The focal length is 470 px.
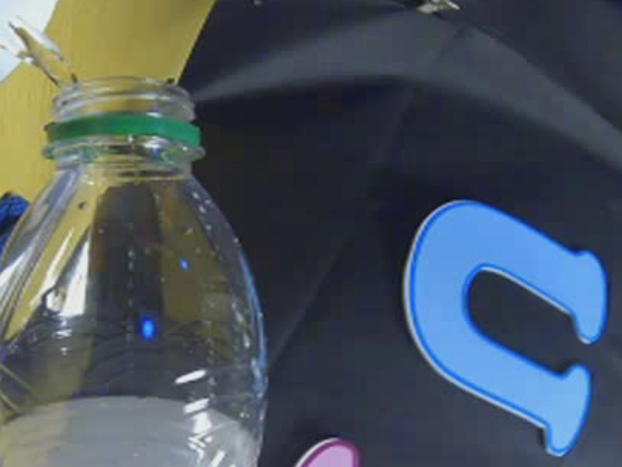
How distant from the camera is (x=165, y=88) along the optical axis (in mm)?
100

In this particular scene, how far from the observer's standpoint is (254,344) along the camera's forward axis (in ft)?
0.329

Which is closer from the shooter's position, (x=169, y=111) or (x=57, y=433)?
(x=57, y=433)

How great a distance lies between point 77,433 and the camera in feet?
0.236

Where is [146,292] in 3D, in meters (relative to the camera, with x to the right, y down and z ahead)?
(-0.031, 0.013, 0.084)

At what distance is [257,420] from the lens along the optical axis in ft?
0.324

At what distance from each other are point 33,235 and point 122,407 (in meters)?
0.046

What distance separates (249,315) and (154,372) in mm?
27

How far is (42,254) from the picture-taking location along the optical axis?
8.2 cm

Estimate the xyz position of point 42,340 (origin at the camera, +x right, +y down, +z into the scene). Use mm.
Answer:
(-51, 22, 76)

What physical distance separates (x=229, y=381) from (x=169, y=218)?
0.040m

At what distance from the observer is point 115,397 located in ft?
0.249

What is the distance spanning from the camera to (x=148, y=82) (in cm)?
9.8

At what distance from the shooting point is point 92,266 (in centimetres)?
8.2

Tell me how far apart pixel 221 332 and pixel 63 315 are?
1.26 inches

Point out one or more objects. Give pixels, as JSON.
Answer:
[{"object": "water bottle", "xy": [122, 420]}]
